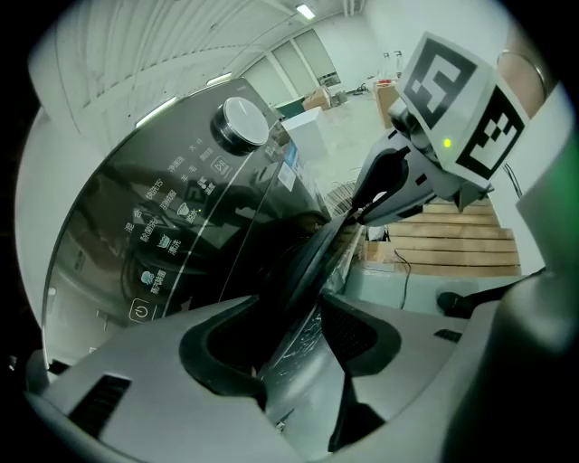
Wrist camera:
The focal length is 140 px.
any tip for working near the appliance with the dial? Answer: Avoid bumping the dial or buttons.
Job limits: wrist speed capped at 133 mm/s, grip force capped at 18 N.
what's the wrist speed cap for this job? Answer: The wrist speed is capped at 133 mm/s.
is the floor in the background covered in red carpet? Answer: No, the floor back there is pale and looks bare.
Determine whether point (174, 184) is positioned at a distance of less than 13 cm from the camera. Answer: yes
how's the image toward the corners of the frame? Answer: Dark, with heavy fisheye vignetting.
Point (274, 193) — depth? Reply in plain English. Answer: Close to 17.3 cm.
Tell me the distance from the camera to point (332, 203). Reply in plain English. Answer: Point (332, 203) sits about 110.0 cm away.
closest to cam between point (346, 179) and point (239, 129)? Reply in plain English. Answer: Should be point (239, 129).
